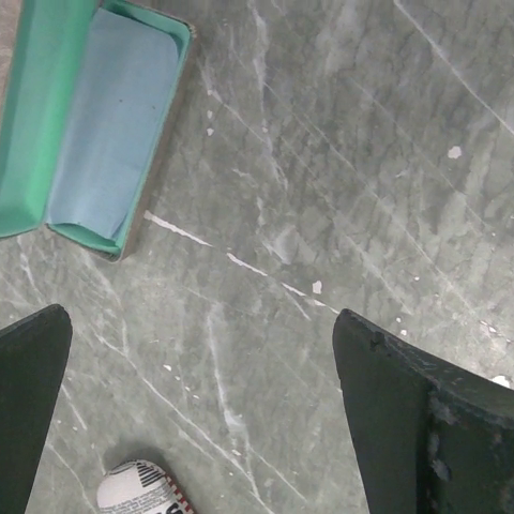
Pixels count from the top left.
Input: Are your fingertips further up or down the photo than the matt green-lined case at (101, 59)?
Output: Down
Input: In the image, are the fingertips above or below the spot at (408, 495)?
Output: Above
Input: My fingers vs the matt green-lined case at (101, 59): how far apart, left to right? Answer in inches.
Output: Left 2.7 inches
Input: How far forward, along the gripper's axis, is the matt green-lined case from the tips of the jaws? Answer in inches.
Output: 7.8 inches
